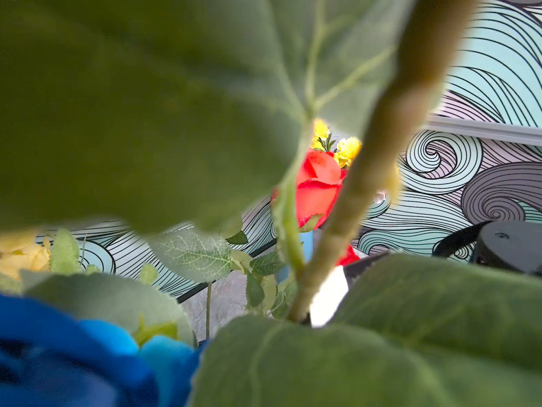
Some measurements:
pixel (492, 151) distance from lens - 50 cm
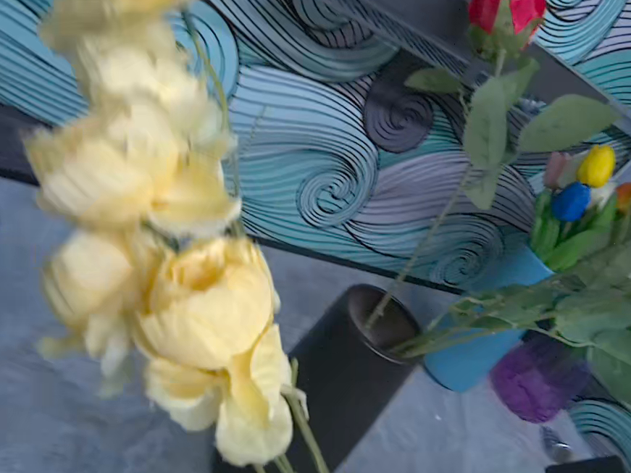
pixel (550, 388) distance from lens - 70 cm
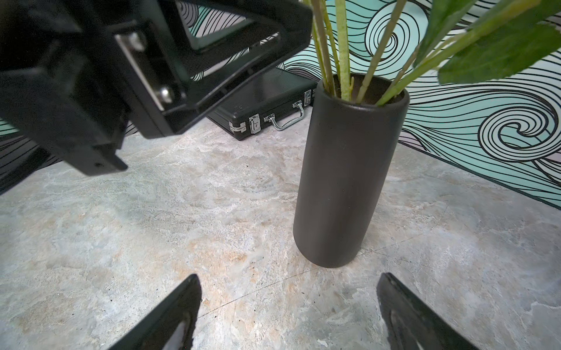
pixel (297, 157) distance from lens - 45 cm
